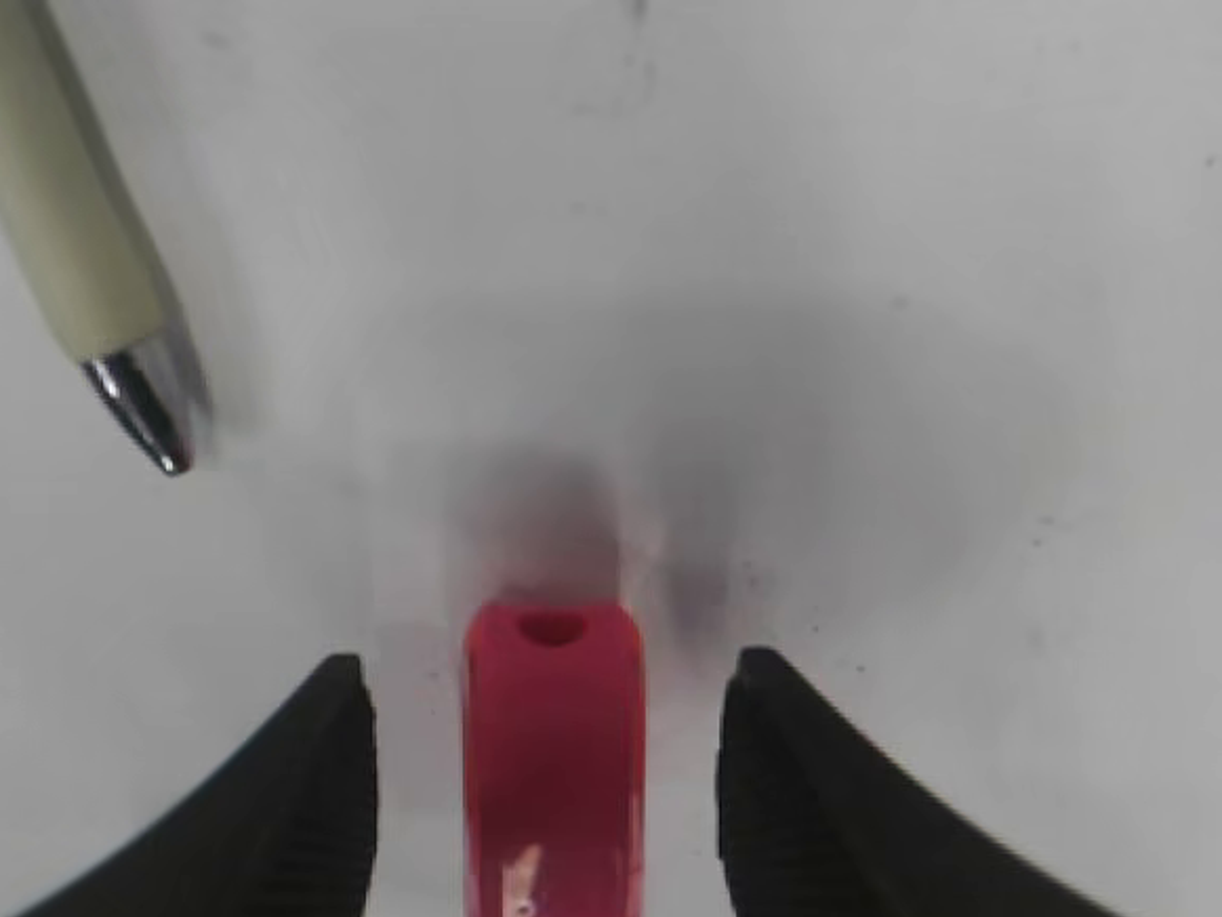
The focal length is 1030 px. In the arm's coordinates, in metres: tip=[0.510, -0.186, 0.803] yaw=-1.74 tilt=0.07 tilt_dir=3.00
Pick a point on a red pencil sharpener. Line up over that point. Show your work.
Red pencil sharpener: pixel (550, 823)
Going straight down, the gripper lands at: (543, 681)
Gap right in the picture ≈ 0.001 m
Gap up in the picture ≈ -0.004 m
Picture right, in the arm's axes = (cos(yaw), sin(yaw)) = (cos(-1.74), sin(-1.74)) = (-0.168, -0.986)
Picture up, in the arm's axes = (-sin(yaw), cos(yaw)) = (0.986, -0.168)
Move = gap right × picture right + gap up × picture up = 0.001 × (-0.168, -0.986) + (-0.004) × (0.986, -0.168) = (-0.004, 0.000) m
Target = tip + move = (0.510, -0.186) + (-0.004, 0.000) = (0.506, -0.186) m
Length of the move = √((-0.004)² + 0.000²) = 0.004 m
Lined up before moving (within 0.02 m)? 0.004 < 0.02, so yes
